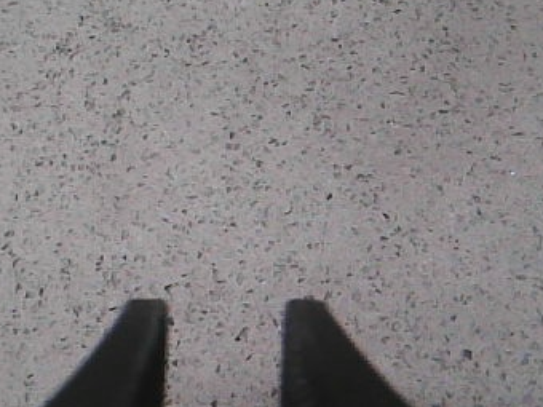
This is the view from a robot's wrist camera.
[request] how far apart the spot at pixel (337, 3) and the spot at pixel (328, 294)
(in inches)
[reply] Approx. 4.9 in
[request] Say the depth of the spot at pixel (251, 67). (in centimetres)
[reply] Approx. 30.0 cm
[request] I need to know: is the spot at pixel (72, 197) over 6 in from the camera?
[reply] Yes
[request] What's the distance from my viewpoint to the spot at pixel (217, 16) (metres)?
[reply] Approx. 0.309 m
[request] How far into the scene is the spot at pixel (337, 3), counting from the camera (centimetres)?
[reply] Approx. 31.9 cm
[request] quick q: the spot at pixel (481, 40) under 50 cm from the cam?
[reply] Yes
